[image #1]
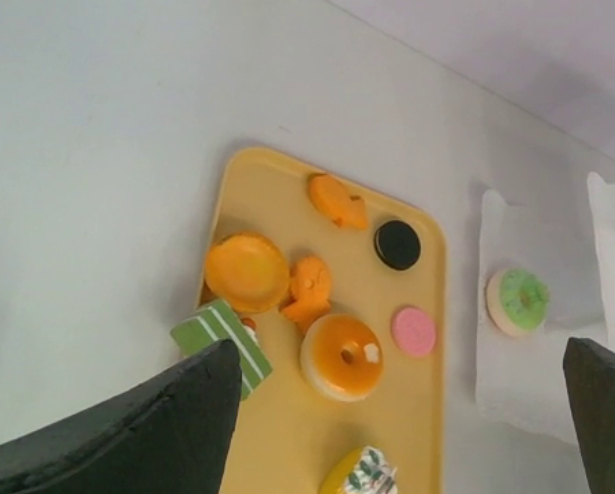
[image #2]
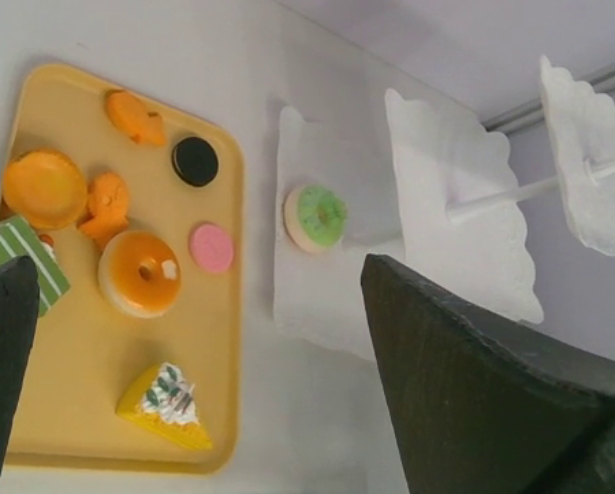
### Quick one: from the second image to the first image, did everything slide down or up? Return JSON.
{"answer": "down"}

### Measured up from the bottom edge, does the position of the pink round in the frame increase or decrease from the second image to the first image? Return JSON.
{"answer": "decrease"}

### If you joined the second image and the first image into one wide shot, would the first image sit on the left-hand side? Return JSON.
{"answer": "yes"}

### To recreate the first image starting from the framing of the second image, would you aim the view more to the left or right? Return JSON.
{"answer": "left"}

